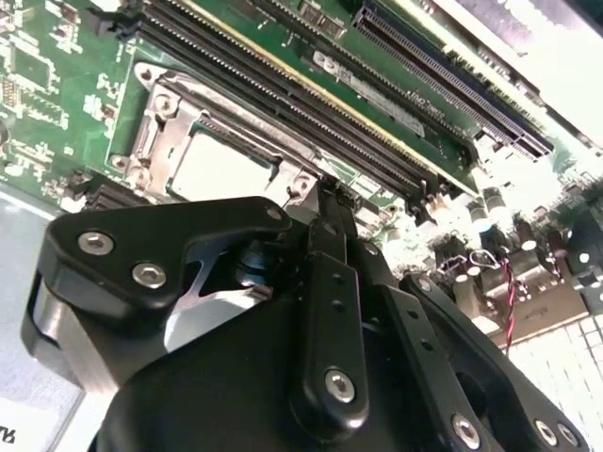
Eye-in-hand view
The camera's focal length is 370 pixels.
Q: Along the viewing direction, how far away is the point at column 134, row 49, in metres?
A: 0.147 m
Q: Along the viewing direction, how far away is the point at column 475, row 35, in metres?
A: 0.063 m
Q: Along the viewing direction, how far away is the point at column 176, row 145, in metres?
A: 0.168 m
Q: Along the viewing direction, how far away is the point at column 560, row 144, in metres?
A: 0.147 m
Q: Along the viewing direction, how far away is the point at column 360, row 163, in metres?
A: 0.161 m
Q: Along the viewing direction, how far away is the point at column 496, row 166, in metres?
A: 0.158 m
